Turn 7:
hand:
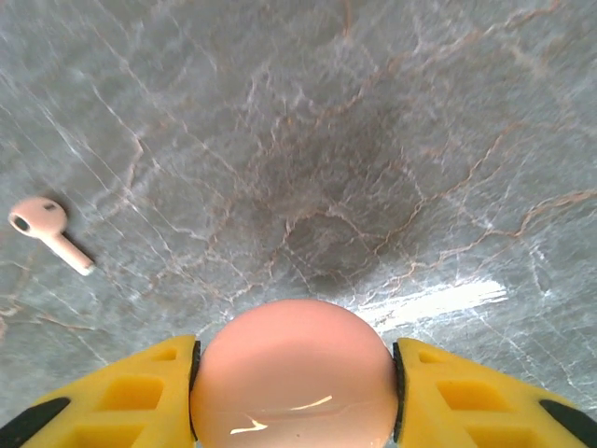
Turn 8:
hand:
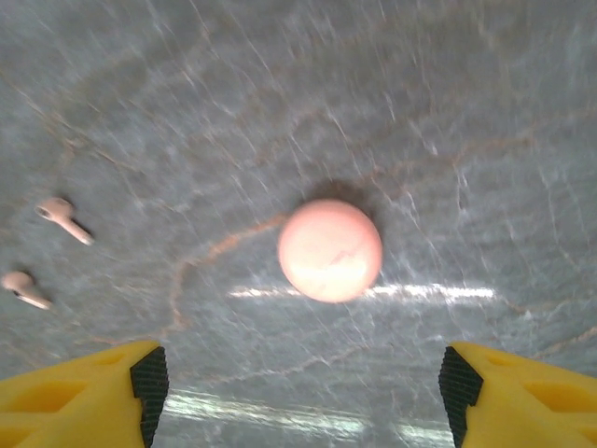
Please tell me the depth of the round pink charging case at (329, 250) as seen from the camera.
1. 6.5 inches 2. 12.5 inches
1.
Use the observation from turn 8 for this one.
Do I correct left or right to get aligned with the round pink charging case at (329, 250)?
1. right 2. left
1.
